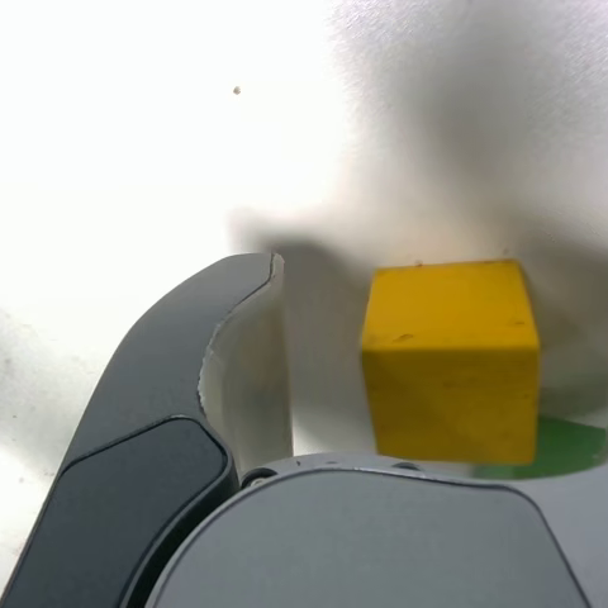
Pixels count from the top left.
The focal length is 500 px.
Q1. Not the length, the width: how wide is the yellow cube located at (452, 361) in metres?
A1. 0.040

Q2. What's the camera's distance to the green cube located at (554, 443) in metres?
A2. 0.160

